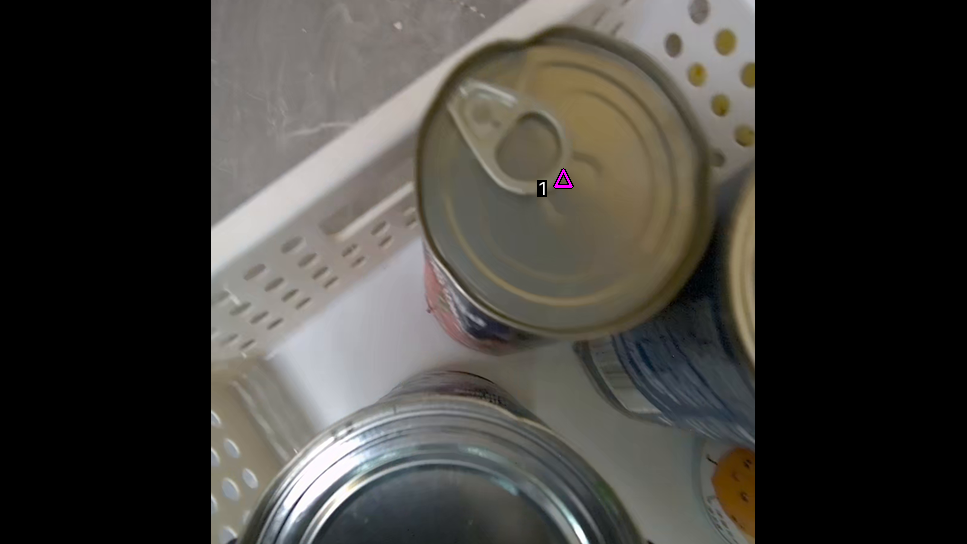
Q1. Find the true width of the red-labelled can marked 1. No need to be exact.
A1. approximately 0.07m

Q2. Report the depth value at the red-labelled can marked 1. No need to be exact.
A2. approximately 0.10m

